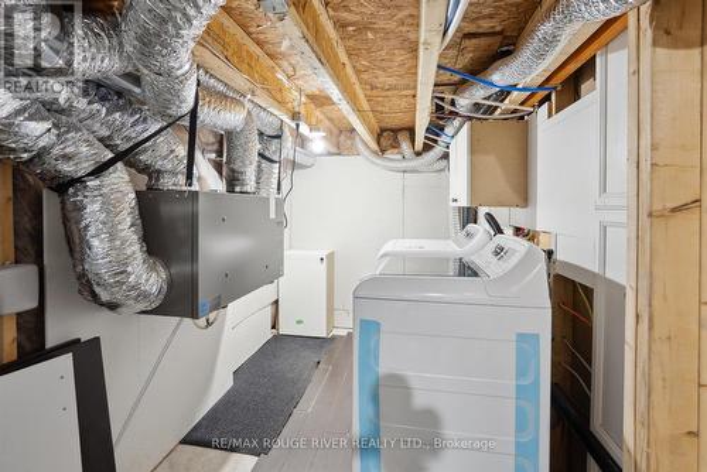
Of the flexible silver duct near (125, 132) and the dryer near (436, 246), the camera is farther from the dryer.
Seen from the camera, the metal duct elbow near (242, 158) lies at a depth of seven feet.
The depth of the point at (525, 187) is seven feet.
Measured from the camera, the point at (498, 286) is four feet away.
